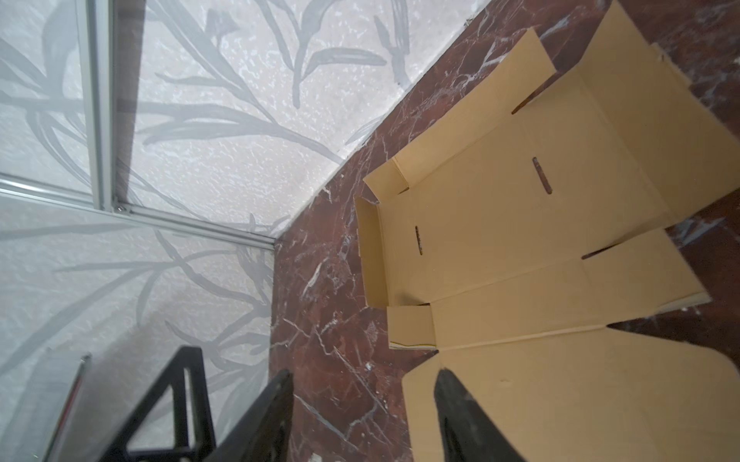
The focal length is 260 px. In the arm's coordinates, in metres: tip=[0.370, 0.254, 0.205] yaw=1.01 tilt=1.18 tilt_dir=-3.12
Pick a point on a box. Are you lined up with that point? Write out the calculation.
Box: pixel (512, 193)
Where the gripper would land, going straight down: (558, 366)
Error right in the picture ~ 0.001 m
Error up in the picture ~ 0.145 m
Picture right, in the arm's axes = (cos(yaw), sin(yaw)) = (cos(1.01), sin(1.01)) = (0.532, 0.847)
Picture up, in the arm's axes = (-sin(yaw), cos(yaw)) = (-0.847, 0.532)
Move = error right * picture right + error up * picture up = 0.001 * (0.532, 0.847) + 0.145 * (-0.847, 0.532) = (-0.122, 0.078) m
Goal = tip + move = (0.370, 0.254) + (-0.122, 0.078) = (0.248, 0.332) m
Length of the move = sqrt((-0.122)**2 + 0.078**2) = 0.145 m
Lined up (within 0.02 m)? 0.145 >= 0.02, so no
